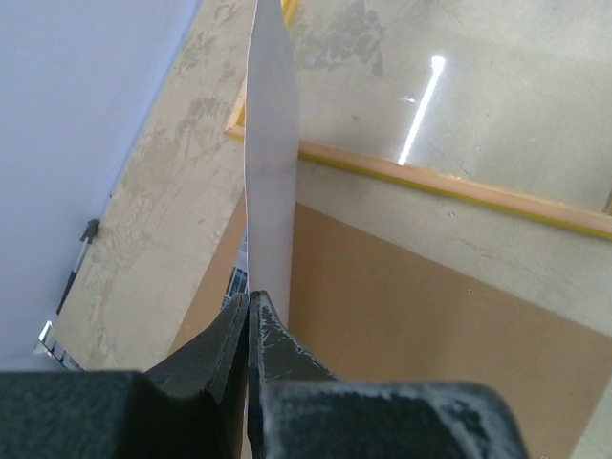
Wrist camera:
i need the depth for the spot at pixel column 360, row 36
0.500 m

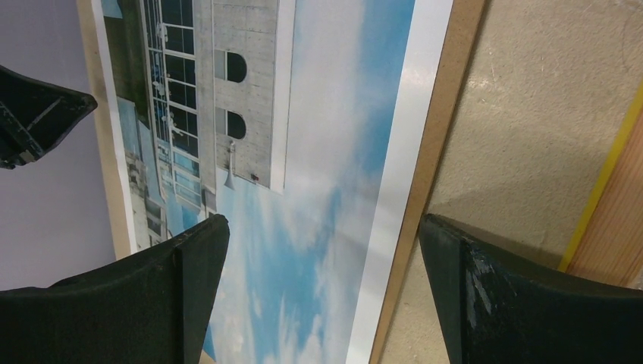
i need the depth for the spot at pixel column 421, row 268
0.161 m

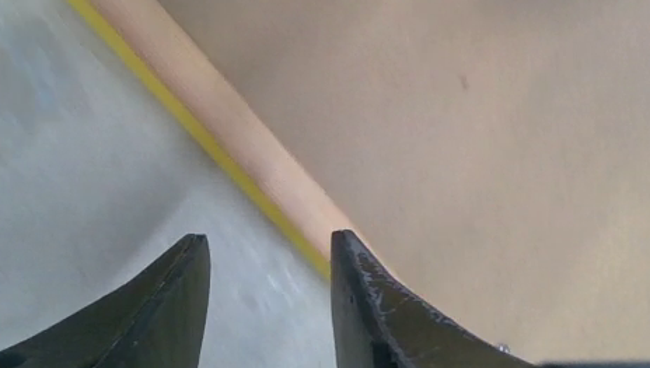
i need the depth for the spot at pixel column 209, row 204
0.193 m

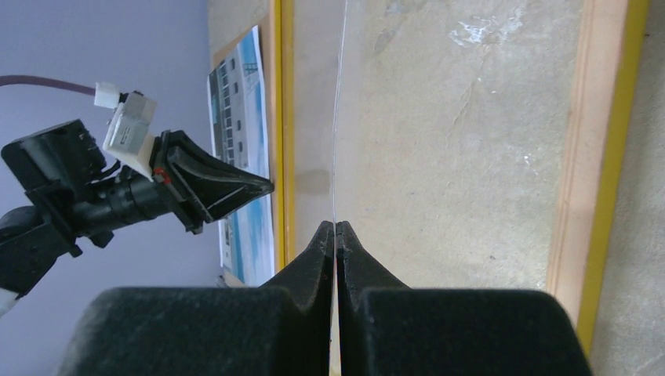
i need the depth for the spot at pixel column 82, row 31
0.612 m

